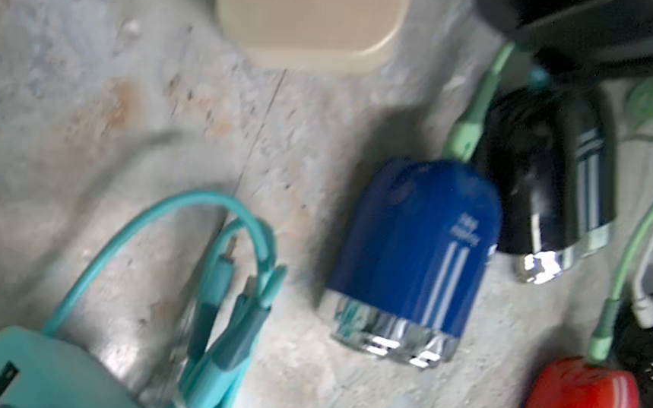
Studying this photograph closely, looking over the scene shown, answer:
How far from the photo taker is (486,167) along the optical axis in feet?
0.777

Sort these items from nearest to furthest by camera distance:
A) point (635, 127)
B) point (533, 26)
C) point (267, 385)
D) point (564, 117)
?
point (533, 26) → point (267, 385) → point (564, 117) → point (635, 127)

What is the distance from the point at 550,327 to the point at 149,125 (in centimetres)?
24.3

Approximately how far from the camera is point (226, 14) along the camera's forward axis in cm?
13.4

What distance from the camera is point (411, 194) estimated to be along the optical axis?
0.640 feet

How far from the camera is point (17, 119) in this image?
0.396 ft

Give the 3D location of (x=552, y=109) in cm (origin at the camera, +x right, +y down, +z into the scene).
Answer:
(8.0, -3.2, 23.5)

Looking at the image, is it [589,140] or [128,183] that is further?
[589,140]

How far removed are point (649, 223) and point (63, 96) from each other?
0.917ft

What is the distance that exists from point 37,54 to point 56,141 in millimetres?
22

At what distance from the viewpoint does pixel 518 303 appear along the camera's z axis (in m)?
0.285

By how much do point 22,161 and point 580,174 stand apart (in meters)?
0.207

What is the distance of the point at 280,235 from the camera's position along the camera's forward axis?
0.615ft

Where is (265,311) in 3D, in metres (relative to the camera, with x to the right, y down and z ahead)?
(-0.021, 0.034, 0.171)

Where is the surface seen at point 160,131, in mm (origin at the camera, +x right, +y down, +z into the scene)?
(-50, -21, 149)

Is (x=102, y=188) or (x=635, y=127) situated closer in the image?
(x=102, y=188)

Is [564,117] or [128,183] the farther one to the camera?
[564,117]

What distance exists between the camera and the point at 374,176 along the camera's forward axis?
203 millimetres

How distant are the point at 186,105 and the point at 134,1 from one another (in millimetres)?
31

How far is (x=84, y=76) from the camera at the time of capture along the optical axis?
0.430 ft

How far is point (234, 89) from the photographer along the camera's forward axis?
16.4 centimetres

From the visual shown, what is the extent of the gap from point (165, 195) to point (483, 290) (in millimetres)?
168

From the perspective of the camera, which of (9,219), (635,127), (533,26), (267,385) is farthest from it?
(635,127)
